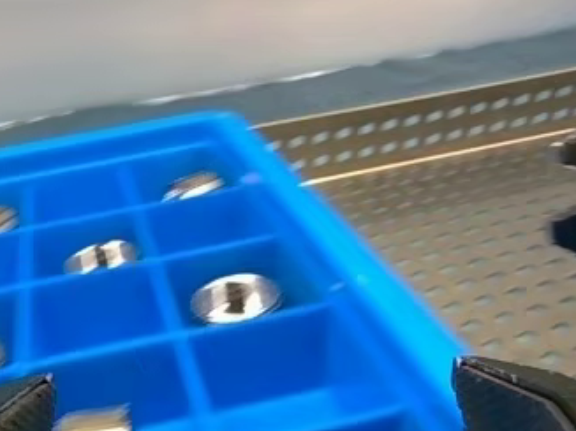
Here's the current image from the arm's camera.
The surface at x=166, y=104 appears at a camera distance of 0.59 m.
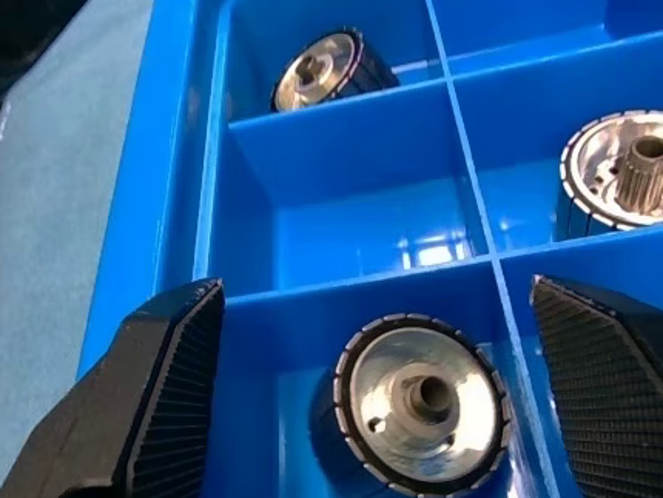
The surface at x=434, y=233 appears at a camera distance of 0.16 m.
